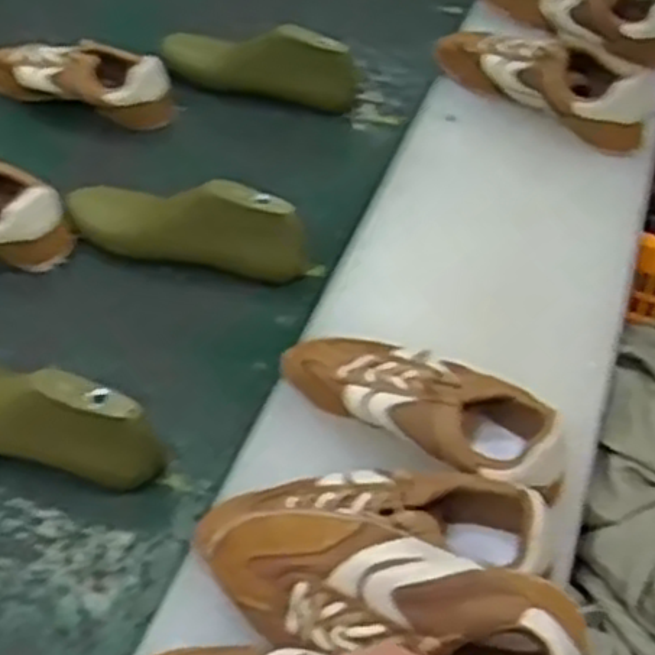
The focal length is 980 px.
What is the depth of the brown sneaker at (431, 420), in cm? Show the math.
Edges: (282, 356), (565, 466)
Actual size across the line of sight ≈ 22.2 cm
Apparent size = √((565 − 282)² + (466 − 356)²) = 304 px
Distance from the camera = focal length × actual size / apparent size = 980 × 22.2 / 304 = 71.6 cm
